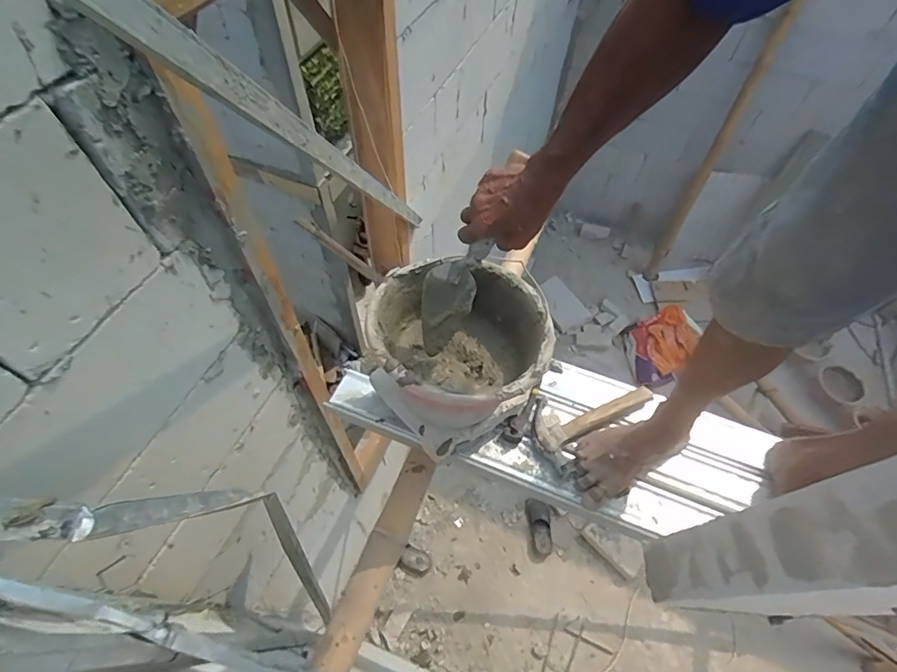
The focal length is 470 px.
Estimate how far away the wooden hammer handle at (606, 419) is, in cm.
79.7
